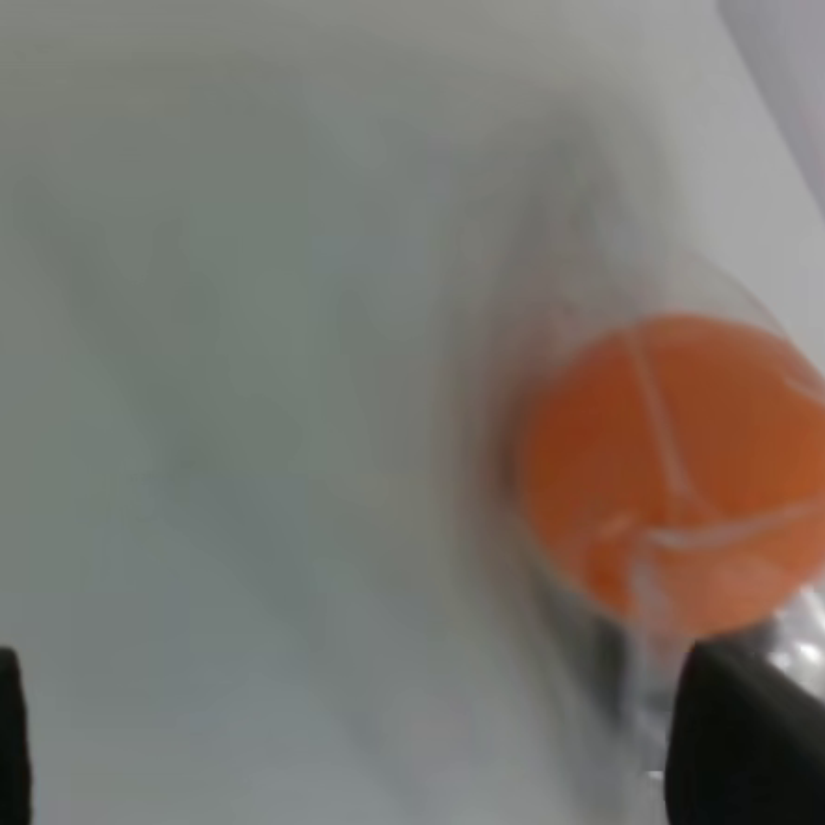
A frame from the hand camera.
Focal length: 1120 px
Figure out whether the orange at x=688, y=463 lies left or right of the hand.
Answer: Right.
How far in front of the tool tip does the orange at x=688, y=463 sit along the gripper's axis, ignoring sideways offset?
Answer: About 109 mm.
